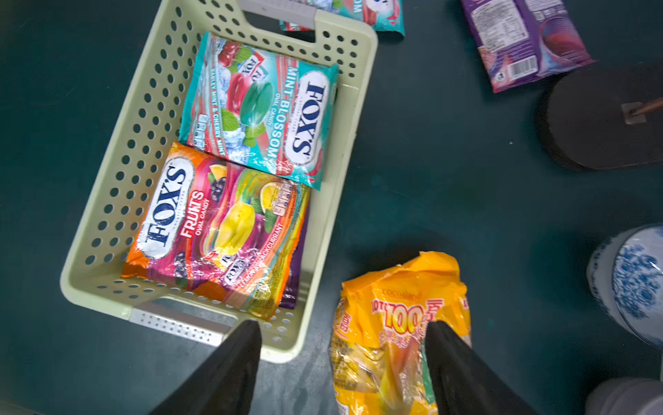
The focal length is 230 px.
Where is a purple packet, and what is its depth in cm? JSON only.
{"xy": [528, 39], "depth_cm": 30.1}
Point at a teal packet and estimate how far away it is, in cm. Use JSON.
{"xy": [259, 105], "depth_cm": 26.1}
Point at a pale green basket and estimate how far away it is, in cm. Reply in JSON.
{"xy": [93, 286], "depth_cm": 20.5}
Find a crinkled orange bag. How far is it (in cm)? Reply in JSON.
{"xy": [392, 300], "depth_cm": 23.3}
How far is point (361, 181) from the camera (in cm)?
29.9
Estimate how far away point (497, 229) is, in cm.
29.6
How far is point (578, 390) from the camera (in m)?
0.276
